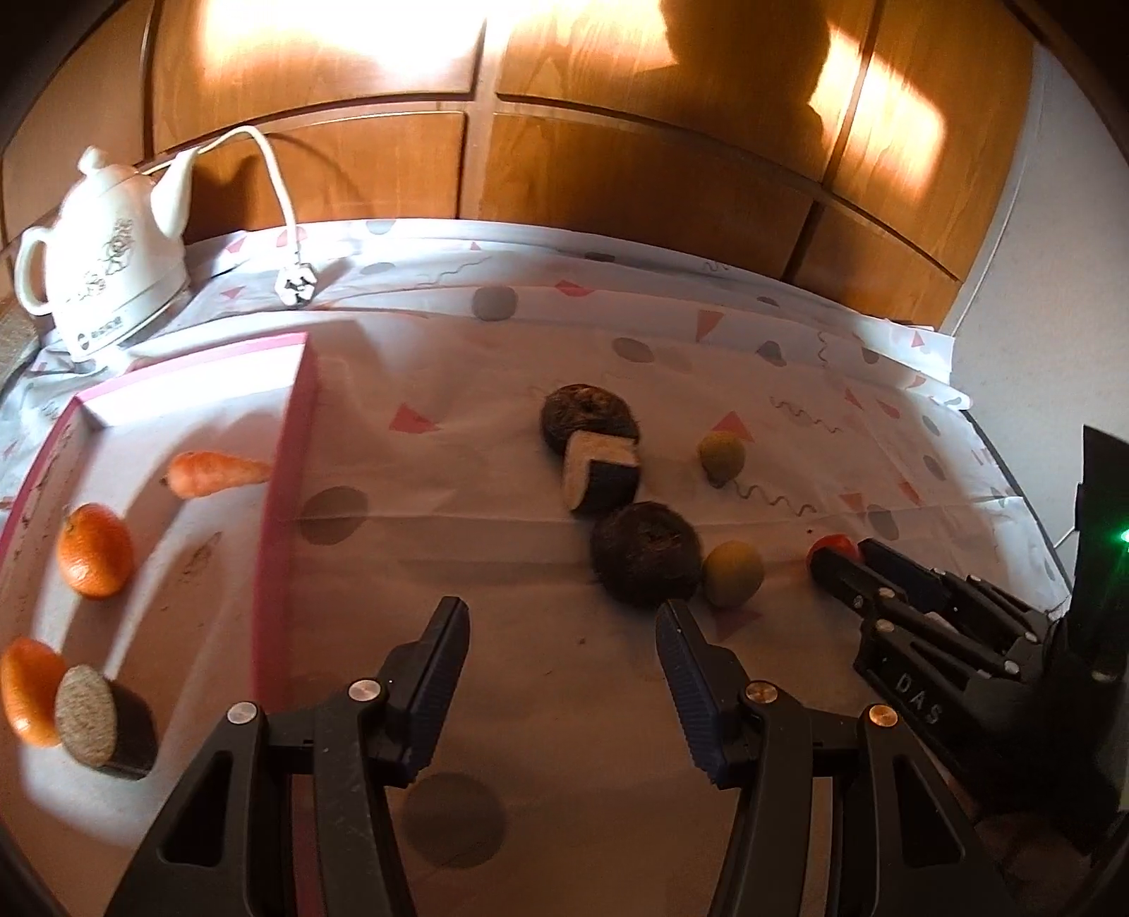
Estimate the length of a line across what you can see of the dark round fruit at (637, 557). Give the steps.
Actual size ≈ 4.2 cm
Opposite edges: (595, 571), (698, 539)
Apparent size = √((698 − 595)² + (571 − 539)²) = 108 px
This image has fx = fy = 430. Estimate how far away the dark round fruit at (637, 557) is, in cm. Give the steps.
Depth = focal length × actual size / apparent size = 430 × 4.2 / 108 = 16.7 cm
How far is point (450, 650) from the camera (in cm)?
9.5
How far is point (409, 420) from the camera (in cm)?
20.2
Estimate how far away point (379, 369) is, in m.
0.222
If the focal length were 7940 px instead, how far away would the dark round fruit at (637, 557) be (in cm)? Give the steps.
Depth = focal length × actual size / apparent size = 7940 × 4.2 / 108 = 308.8 cm
